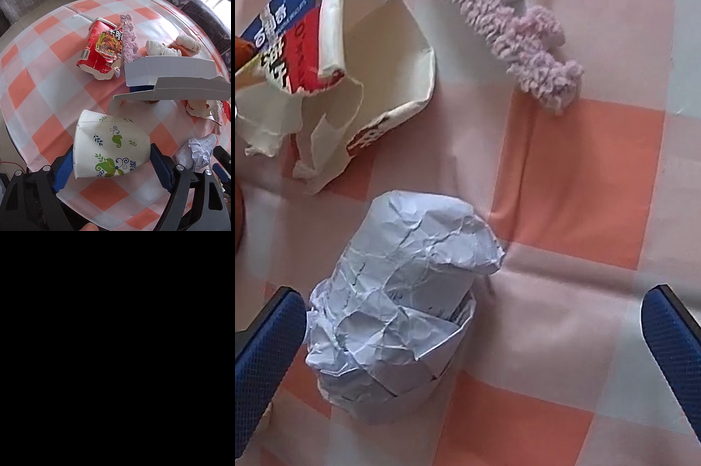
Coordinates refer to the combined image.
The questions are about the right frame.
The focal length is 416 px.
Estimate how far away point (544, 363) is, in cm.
14.0
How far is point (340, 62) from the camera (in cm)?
10.2
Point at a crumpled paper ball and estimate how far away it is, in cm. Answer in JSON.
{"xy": [403, 310], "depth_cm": 12.0}
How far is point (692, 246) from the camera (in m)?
0.126
